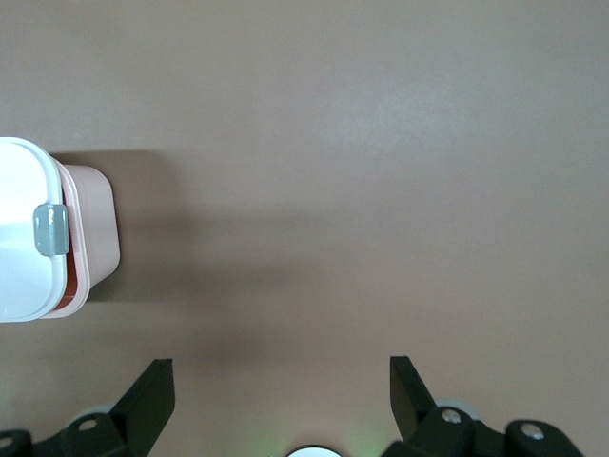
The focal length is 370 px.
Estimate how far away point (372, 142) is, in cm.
59.6
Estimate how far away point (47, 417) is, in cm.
73.3
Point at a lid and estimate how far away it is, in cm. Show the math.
Location: (34, 243)
Opposite edges: (34, 145), (34, 318)
Size in pixels = 318 - 145 = 173 px
True size ≈ 24.0 cm
Distance from the camera = focal length · true size / size in pixels = 370 · 24.0 / 173 = 51.3 cm
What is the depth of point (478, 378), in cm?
65.9
